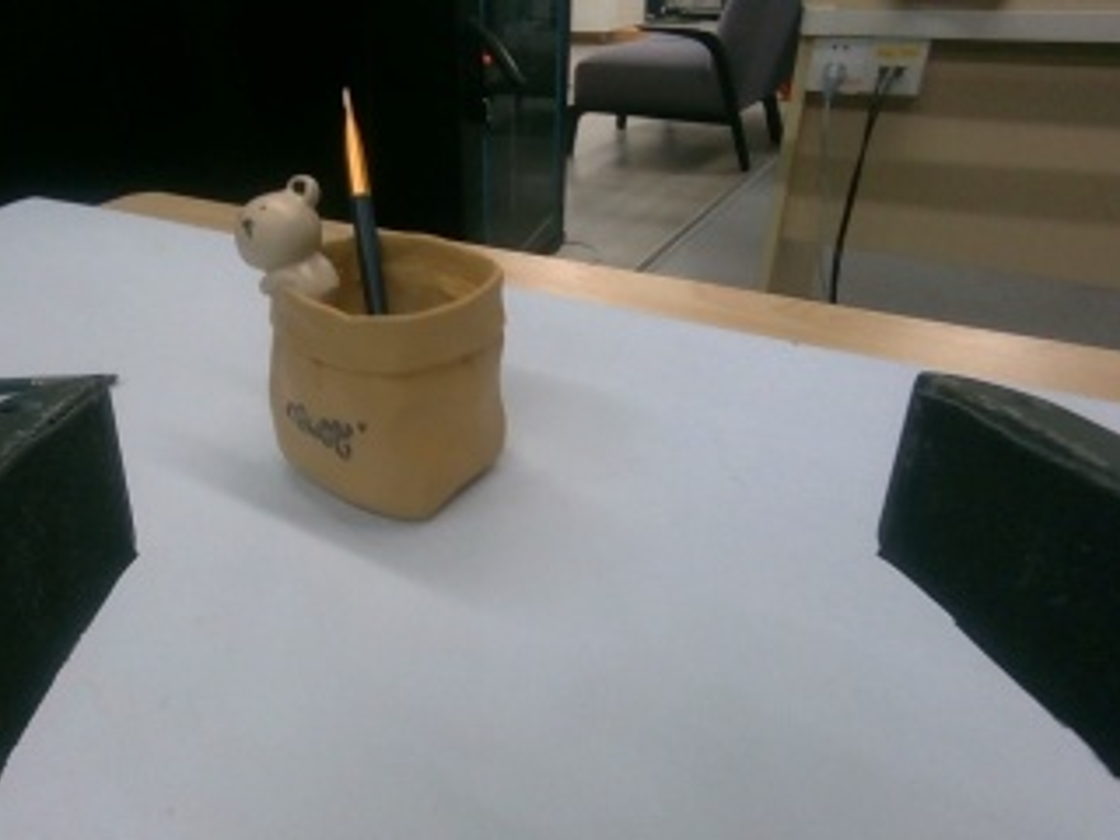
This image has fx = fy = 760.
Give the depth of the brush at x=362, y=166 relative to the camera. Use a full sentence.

From where the picture was taken, the brush at x=362, y=166 is about 10.9in away.

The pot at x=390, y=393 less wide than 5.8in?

Yes

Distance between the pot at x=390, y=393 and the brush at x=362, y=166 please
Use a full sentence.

As the crow flies, the pot at x=390, y=393 to the brush at x=362, y=166 is 3.8in.

